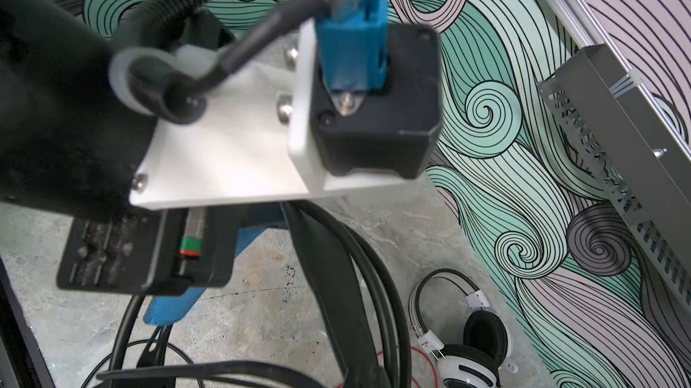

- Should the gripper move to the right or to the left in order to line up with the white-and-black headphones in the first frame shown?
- right
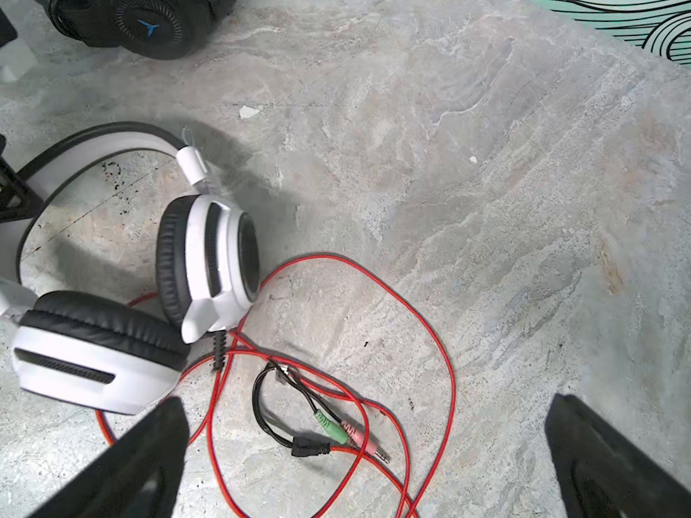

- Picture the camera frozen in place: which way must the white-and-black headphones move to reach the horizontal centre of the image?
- right
